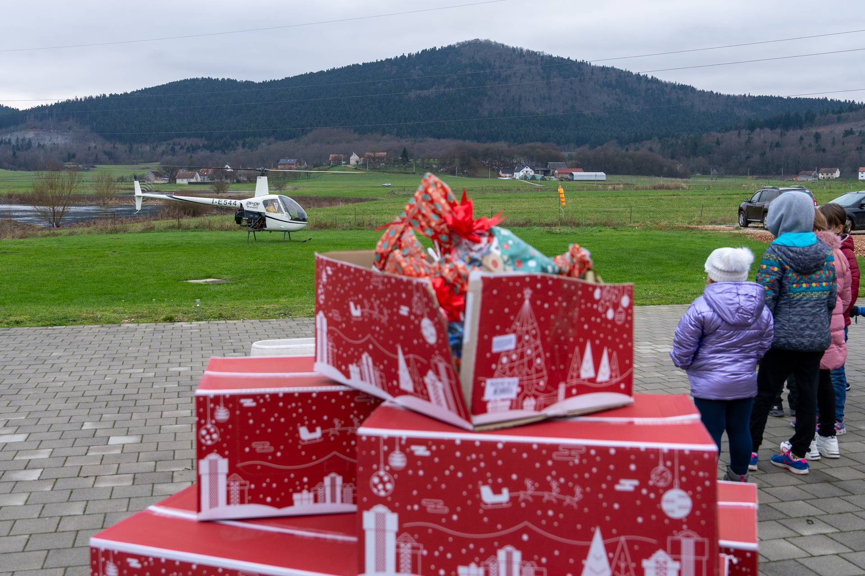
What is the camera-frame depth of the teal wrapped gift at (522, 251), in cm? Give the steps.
Edges: (490, 228), (557, 273)
Actual span across the view ≈ 27.9 cm
Span in the image = sqrt((557 - 490)^2 + (273 - 228)^2) = 81 px
Focal length ≈ 730 px
Distance = focal length * actual span / span in the image = 730 * 27.9 / 81 = 251.4 cm
